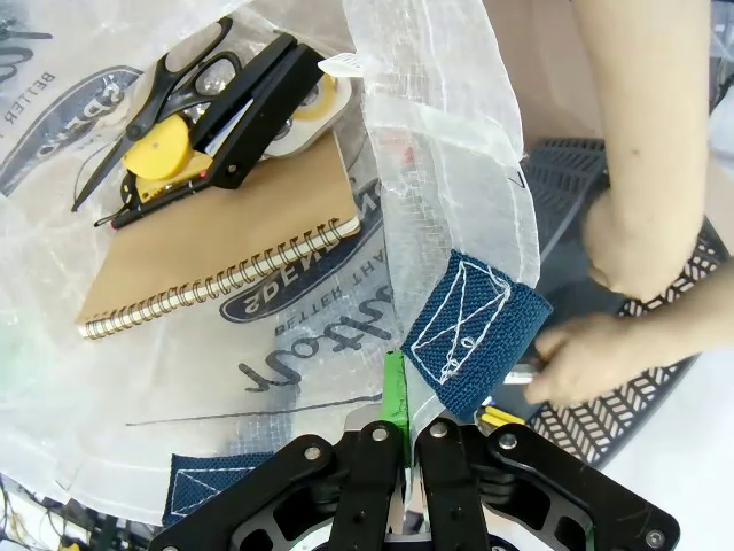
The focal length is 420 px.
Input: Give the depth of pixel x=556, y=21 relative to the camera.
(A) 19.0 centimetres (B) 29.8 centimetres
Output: B
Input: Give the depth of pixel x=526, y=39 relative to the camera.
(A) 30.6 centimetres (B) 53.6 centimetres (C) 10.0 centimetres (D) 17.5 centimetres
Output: A
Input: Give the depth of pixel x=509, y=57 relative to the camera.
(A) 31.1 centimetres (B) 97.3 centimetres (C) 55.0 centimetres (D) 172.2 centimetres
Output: A
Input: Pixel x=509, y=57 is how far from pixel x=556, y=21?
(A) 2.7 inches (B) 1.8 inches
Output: A
